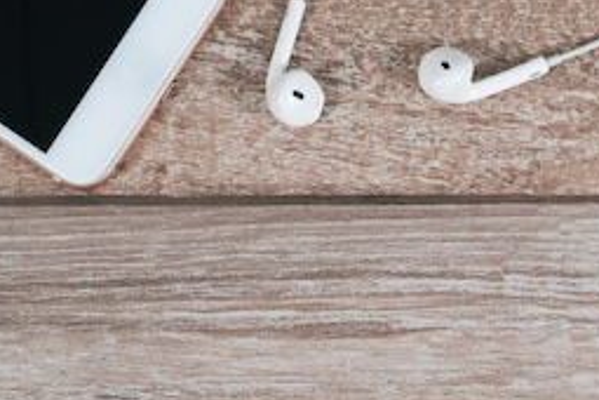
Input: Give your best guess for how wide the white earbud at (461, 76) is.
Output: My estimate is 1.4 centimeters.
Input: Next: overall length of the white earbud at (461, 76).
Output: Estimated 3.7 centimeters.
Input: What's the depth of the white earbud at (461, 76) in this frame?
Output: Estimated at 42.7 centimeters.
